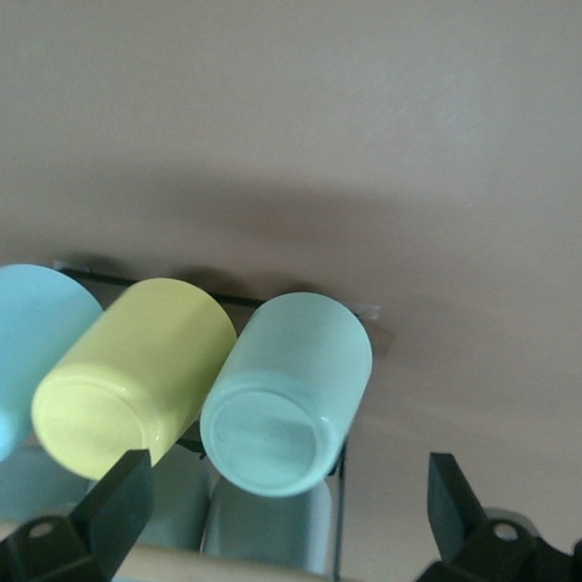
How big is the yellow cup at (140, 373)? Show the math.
Real size: about 10.0 cm
Edge pixels: (62, 463), (209, 297)
Size in the image = sqrt((209 - 62)^2 + (463 - 297)^2) = 222 px
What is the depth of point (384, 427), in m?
0.37
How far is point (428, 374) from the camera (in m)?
0.35
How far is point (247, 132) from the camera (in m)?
0.31
